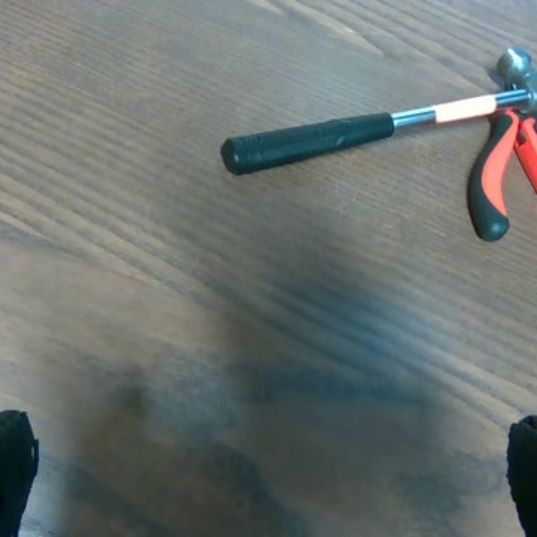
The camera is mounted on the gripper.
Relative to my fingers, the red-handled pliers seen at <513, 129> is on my right.
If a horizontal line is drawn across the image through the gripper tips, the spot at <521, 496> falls below it.
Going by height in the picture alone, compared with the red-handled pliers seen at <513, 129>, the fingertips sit lower.
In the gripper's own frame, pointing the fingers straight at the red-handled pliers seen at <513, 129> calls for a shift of 12 centimeters right and 3 centimeters up.
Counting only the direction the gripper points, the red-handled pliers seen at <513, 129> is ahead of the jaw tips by 18 centimeters.
